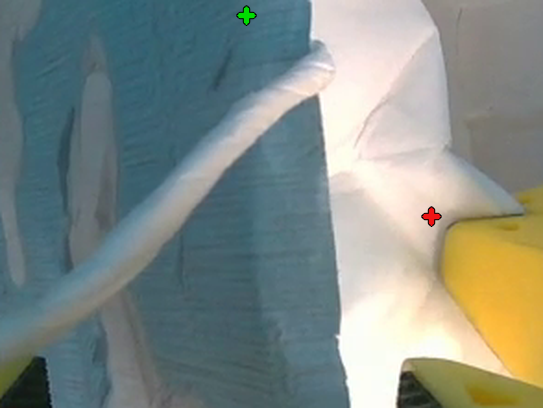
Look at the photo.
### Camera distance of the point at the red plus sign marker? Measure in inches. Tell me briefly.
It's 6.0 inches away.

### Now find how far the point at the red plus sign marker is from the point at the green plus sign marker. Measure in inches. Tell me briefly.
Around 2.9 inches.

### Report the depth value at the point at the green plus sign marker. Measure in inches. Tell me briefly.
Maybe 3.7 inches.

